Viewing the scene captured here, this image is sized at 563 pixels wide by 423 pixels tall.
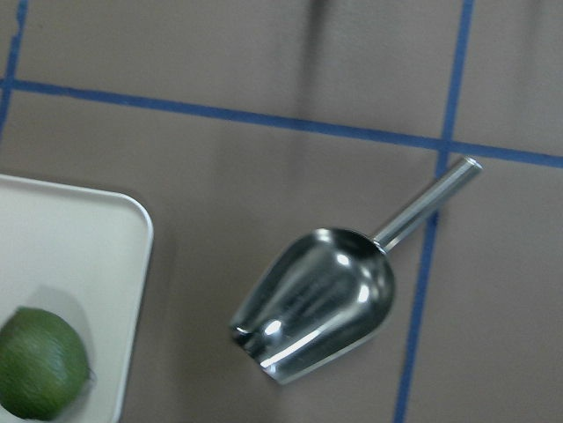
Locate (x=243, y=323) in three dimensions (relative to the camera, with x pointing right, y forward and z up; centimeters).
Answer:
(-3.3, 34.3, -9.6)

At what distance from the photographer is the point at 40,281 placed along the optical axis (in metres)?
0.36

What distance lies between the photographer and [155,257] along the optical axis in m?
0.36

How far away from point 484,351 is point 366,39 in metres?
0.29

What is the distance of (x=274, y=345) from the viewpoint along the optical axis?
0.34 m

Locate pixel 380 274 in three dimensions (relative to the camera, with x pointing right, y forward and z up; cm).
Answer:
(8.0, 33.2, -5.3)

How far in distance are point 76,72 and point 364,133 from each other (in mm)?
268

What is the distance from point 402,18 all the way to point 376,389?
0.33 meters

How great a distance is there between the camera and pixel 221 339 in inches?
14.25

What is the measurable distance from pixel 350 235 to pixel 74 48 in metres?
0.30

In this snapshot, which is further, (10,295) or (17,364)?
(10,295)

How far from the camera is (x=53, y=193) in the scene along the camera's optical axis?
36.7 centimetres

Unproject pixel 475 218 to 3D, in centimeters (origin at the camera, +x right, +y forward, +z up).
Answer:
(16.9, 35.6, -0.7)

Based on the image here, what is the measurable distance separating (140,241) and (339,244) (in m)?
0.17

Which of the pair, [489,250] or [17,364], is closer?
[17,364]

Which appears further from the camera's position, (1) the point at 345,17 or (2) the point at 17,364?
(1) the point at 345,17

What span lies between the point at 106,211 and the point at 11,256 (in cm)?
9.6

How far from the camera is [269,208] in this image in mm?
363

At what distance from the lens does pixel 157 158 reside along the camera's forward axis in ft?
1.21

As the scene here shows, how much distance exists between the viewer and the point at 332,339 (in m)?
0.33

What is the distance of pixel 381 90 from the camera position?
362 mm
